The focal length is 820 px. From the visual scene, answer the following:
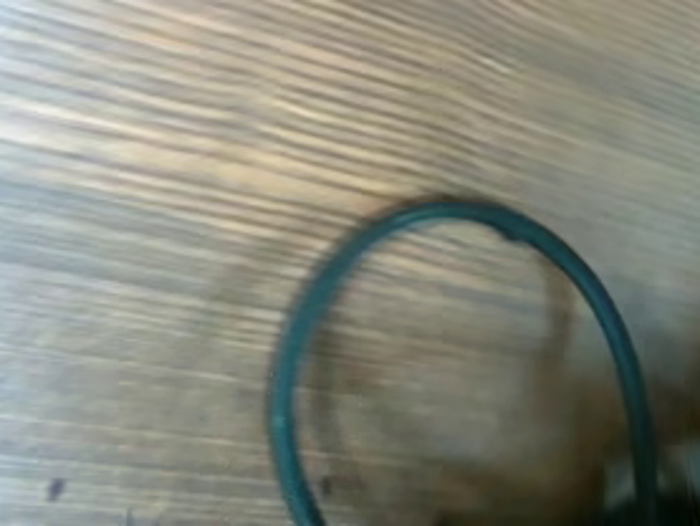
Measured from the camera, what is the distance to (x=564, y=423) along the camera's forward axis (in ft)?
0.672

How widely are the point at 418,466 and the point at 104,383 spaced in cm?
7.3

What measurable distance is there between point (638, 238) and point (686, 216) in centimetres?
1.5

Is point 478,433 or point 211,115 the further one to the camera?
point 478,433

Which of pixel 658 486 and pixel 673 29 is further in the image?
pixel 658 486

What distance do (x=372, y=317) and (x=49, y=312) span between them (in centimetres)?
6.5

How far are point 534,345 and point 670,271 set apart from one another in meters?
0.041

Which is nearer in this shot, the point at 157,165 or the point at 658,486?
the point at 157,165

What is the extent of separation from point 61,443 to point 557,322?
11.4cm

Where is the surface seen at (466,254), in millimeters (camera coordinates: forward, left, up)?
(191, -27, 2)

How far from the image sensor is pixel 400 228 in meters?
0.188

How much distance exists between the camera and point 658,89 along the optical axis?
0.628ft

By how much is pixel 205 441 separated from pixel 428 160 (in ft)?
0.261

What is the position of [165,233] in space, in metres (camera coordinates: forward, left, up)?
(0.180, 0.036, 0.005)

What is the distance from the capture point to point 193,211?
7.09 inches

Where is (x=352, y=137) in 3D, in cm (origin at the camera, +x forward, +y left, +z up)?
(18.2, -0.1, 2.7)

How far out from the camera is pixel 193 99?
17.6 cm

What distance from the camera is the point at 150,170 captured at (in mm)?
177

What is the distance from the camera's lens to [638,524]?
8.31 inches

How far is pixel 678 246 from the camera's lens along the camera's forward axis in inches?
7.89

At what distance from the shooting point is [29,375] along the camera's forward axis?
18.1cm
